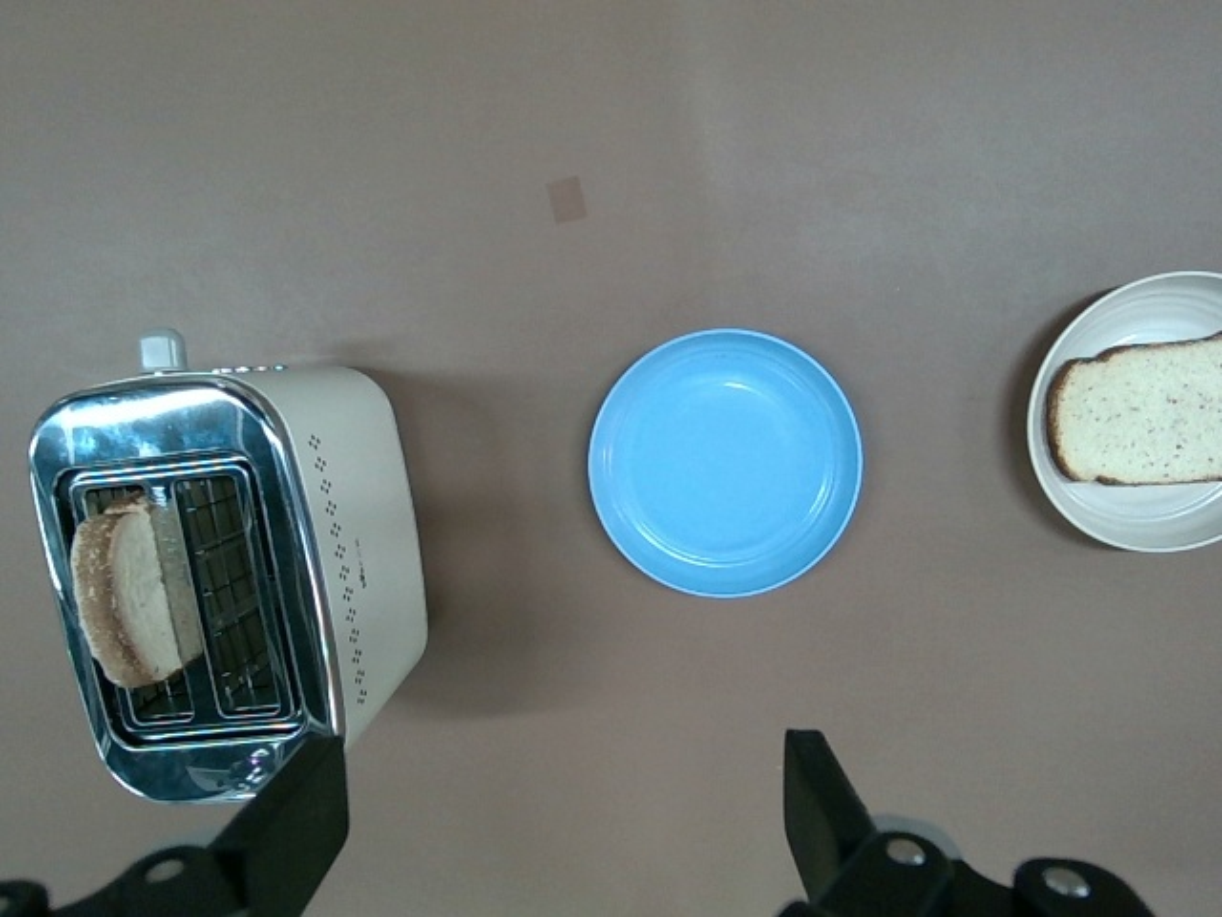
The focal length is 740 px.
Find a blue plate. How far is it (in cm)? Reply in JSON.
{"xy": [728, 440], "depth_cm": 55.3}
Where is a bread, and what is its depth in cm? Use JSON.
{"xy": [1135, 411], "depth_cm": 52.3}
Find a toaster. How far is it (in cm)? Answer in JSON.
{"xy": [273, 463], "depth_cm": 39.6}
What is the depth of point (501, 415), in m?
0.568
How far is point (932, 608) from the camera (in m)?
0.574
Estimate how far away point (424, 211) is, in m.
0.547
